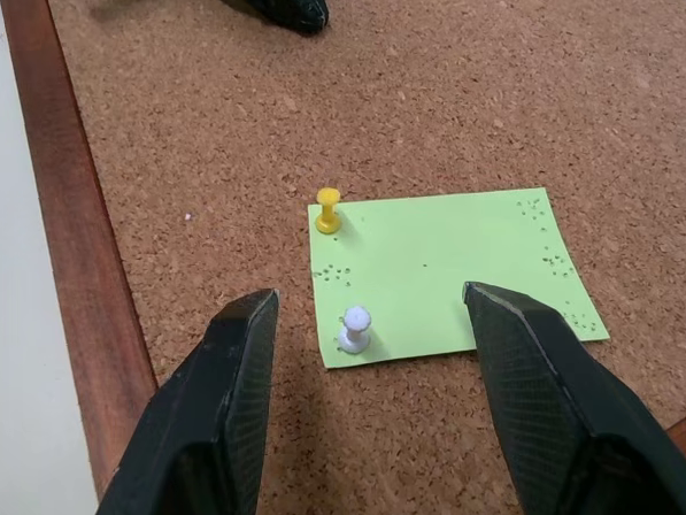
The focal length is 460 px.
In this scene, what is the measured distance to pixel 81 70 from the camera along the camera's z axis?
0.542 ft

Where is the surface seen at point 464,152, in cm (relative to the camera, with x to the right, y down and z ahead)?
(4.1, -3.6, 15.5)

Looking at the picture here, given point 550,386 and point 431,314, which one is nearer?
point 550,386

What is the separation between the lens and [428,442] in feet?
0.357

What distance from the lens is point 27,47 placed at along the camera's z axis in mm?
167

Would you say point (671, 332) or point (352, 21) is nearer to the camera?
point (671, 332)

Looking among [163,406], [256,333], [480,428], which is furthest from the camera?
[480,428]

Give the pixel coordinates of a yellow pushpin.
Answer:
(328,209)

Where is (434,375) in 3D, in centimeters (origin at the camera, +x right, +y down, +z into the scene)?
(2.3, 3.0, 11.7)

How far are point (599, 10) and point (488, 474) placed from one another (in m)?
0.200

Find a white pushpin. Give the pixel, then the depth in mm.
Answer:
[356,328], 106 mm

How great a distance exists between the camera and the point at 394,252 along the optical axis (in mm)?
134

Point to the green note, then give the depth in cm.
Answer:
(444,268), 13.2 cm

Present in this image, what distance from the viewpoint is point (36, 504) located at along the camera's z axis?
100 mm

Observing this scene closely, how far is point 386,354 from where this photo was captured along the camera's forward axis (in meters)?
0.118

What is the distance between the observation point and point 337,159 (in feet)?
0.494

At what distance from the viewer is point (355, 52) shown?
0.586 feet

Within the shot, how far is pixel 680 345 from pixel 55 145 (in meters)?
0.197

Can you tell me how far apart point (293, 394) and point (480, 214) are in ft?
0.257

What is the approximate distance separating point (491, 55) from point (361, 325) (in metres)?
0.134
